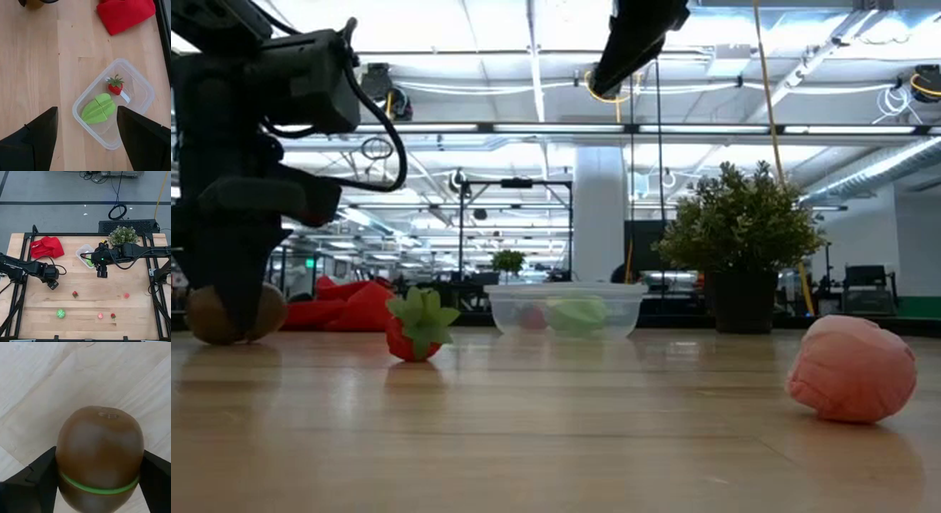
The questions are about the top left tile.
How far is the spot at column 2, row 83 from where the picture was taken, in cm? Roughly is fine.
It's about 31 cm away.

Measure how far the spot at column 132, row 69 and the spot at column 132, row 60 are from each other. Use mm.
Close to 34 mm.

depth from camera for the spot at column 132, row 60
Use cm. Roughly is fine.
It's about 42 cm away.

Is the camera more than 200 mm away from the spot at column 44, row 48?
yes

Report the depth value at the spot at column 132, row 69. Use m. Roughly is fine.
Roughly 0.40 m.

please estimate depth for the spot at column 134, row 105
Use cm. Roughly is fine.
Depth: 38 cm.

